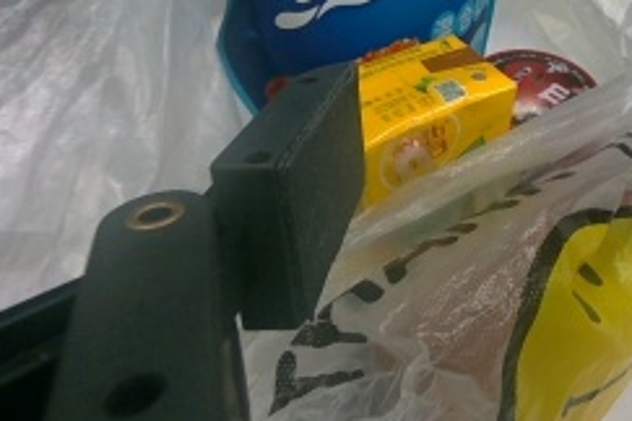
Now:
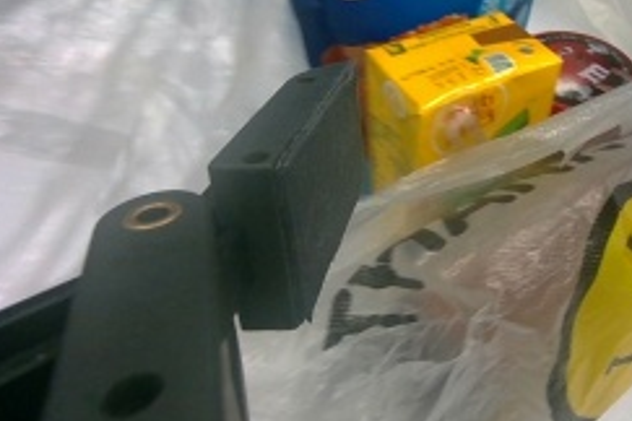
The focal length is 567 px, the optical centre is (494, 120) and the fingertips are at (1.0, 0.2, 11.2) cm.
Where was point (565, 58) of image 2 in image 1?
[522, 80]
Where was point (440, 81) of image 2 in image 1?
[387, 114]
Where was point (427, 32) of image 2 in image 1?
[375, 59]
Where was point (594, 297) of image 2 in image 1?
[537, 336]
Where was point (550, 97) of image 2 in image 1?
[506, 123]
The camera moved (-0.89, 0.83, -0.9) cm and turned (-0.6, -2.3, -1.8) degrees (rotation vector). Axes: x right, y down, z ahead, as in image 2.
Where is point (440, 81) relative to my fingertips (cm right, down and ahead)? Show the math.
Match in image 1: (387, 114)
Lens distortion: small
Corrected for the turn = (387, 114) rotated by (0.6, 2.3, 1.8) degrees = (411, 105)
Disparity in x = 411 − 440 = -29 px
Pixels from centre = 411 − 494 = -83 px
Depth = (focal length × move right − pixels from centre × move ahead) ÷ disparity = (567 × (-0.89) − (-83) × (-0.9)) ÷ (-29) = (-504.63 − 74.7) ÷ (-29) = -579.33 ÷ (-29) = 20.0 cm
Right of the camera = (x − centre x) × depth ÷ focal length = (440 − 494) × 20.0 ÷ 567 = -1.9 cm
Down from the camera = (y − centre y) × depth ÷ focal length = (81 − 120) × 20.0 ÷ 567 = -1.4 cm
From the fingertips = (right, down, depth) − fingertips = (-1.9, -1.4, 20.0) − (1.0, 0.2, 11.2) = (-2.9, -1.6, 8.8) cm
Would closing now pinch that exact spot? no
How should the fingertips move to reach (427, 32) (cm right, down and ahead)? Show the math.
Match in image 1: (375, 59)
Lens distortion: small
Corrected for the turn = (375, 59) rotated by (0.6, 2.3, 1.8) degrees = (400, 50)
Disparity in x = 400 − 427 = -27 px
Pixels from centre = 400 − 494 = -94 px
Depth = (focal length × move right − pixels from centre × move ahead) ÷ disparity = (567 × (-0.89) − (-94) × (-0.9)) ÷ (-27) = (-504.63 − 84.6) ÷ (-27) = -589.23 ÷ (-27) = 21.8 cm
Right of the camera = (x − centre x) × depth ÷ focal length = (427 − 494) × 21.8 ÷ 567 = -2.6 cm
Down from the camera = (y − centre y) × depth ÷ focal length = (32 − 120) × 21.8 ÷ 567 = -3.4 cm
From the fingertips = (right, down, depth) − fingertips = (-2.6, -3.4, 21.8) − (1.0, 0.2, 11.2) = (-3.6, -3.6, 10.6) cm
Would closing now pinch that exact spot? no
